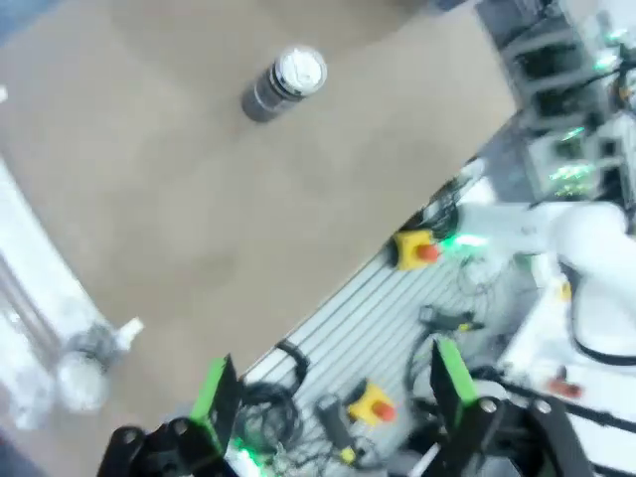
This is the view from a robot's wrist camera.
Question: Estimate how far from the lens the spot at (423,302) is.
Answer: Around 83.8 centimetres

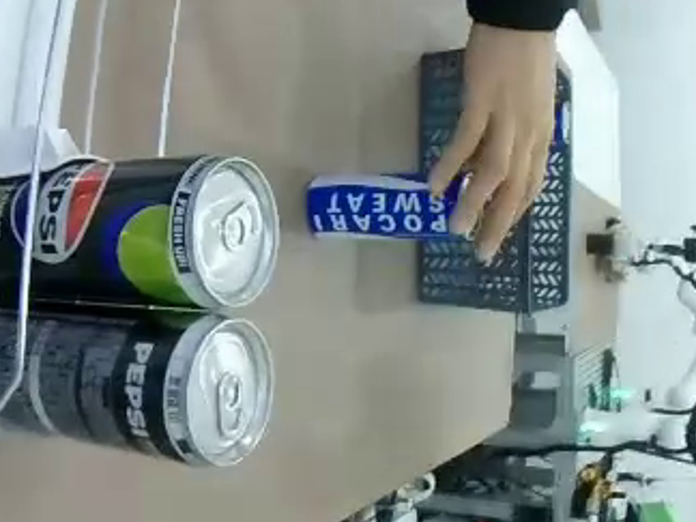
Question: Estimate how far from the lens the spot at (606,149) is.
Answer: Around 305.8 centimetres

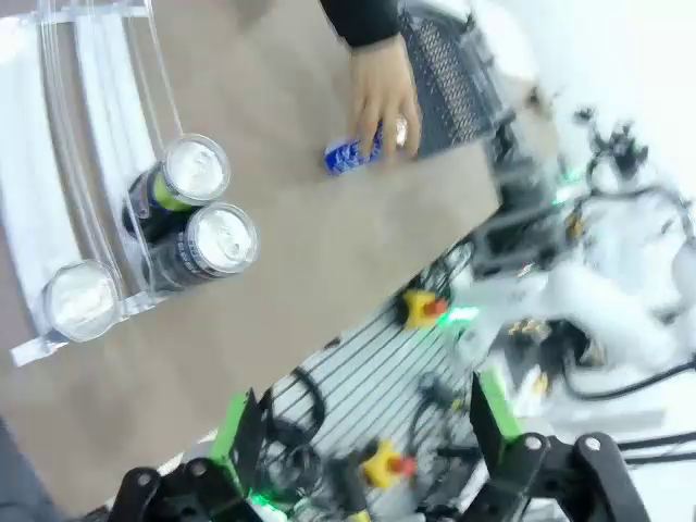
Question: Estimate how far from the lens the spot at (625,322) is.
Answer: Around 73.8 centimetres

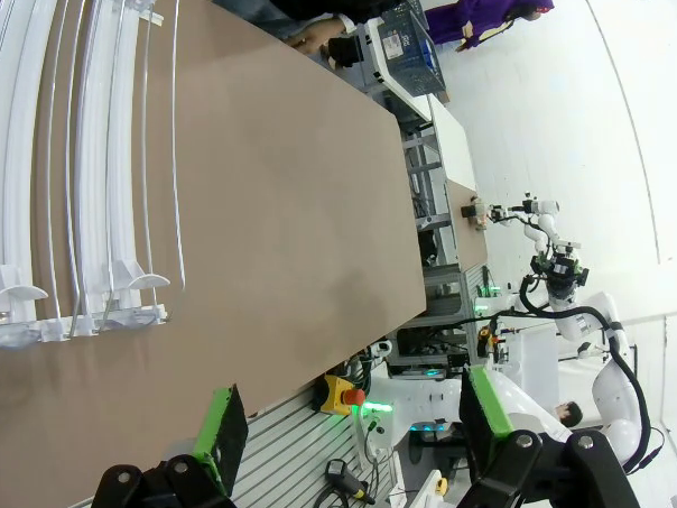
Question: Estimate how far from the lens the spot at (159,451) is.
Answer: Around 35.6 centimetres

